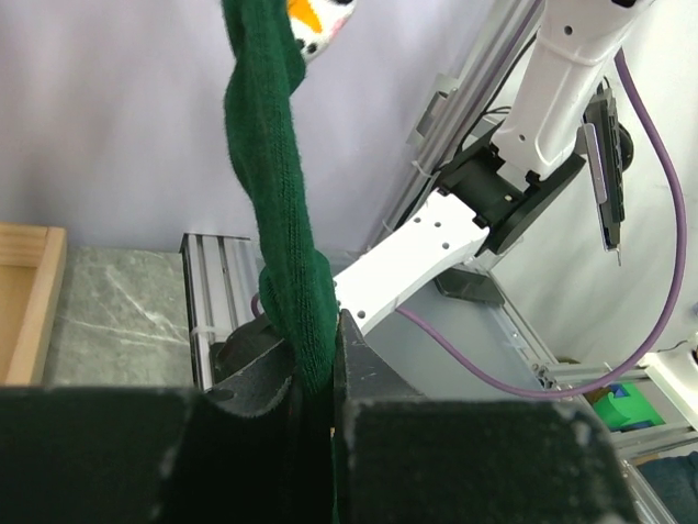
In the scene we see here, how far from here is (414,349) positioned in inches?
24.10

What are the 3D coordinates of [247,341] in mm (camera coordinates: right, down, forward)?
(-79, 61, 332)

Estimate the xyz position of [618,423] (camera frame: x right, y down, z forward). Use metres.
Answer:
(0.424, 0.254, 0.670)

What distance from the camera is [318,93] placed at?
20.74 inches

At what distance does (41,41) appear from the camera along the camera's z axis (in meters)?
0.395

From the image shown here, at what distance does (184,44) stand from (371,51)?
0.697 feet

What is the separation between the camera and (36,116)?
43.4cm

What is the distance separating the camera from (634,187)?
3.427 ft

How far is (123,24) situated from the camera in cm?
40.9

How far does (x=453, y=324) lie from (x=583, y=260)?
2.262 feet

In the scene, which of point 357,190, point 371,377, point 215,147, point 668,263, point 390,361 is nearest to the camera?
point 371,377

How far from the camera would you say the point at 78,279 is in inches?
18.75

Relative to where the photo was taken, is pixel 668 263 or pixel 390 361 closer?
pixel 390 361

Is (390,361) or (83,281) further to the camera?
(390,361)

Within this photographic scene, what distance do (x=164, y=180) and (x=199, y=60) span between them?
0.154m

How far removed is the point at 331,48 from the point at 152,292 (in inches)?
13.95

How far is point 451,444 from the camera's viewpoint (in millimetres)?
31
